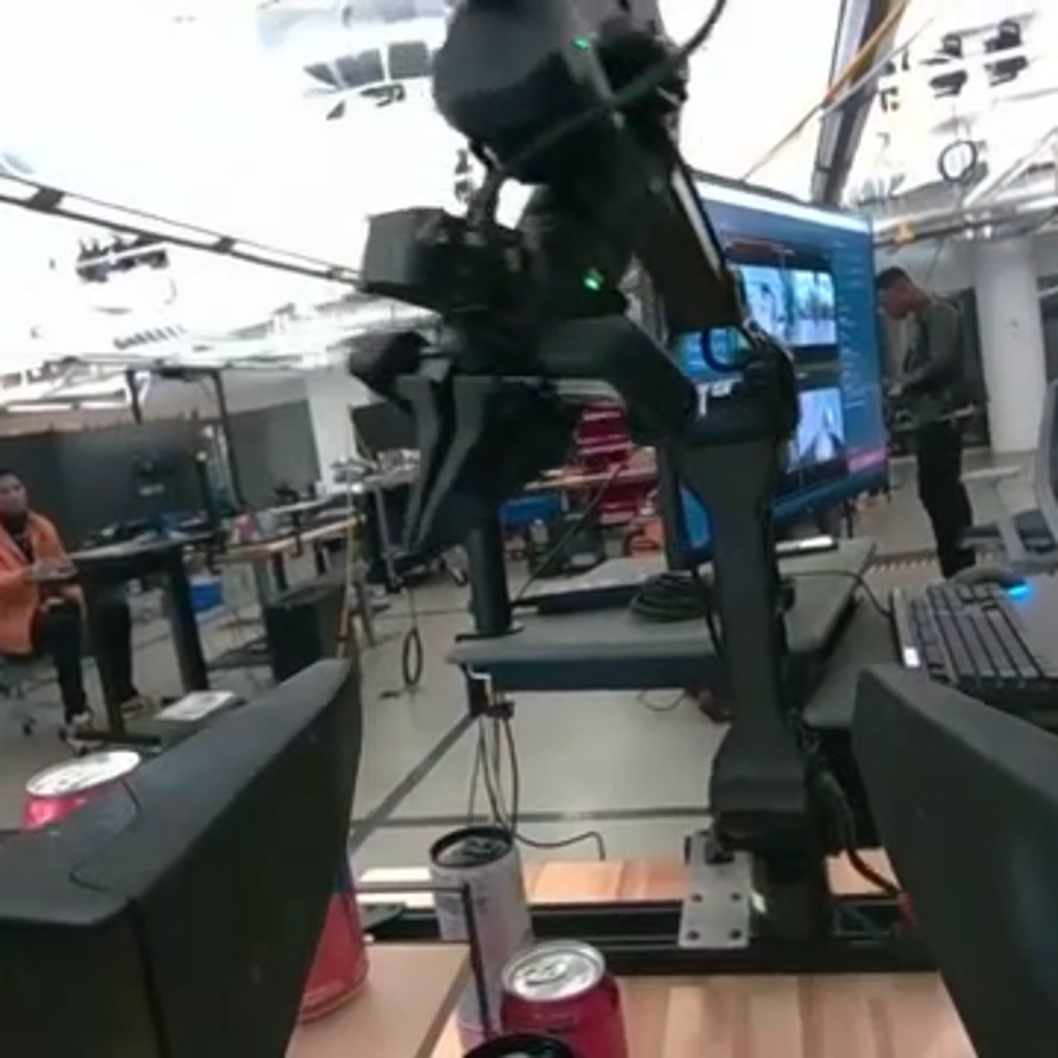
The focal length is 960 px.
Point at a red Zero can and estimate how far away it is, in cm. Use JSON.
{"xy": [556, 983], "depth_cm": 49.0}
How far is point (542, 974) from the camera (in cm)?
49.8
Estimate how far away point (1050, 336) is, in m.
4.631
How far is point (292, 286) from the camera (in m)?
5.180
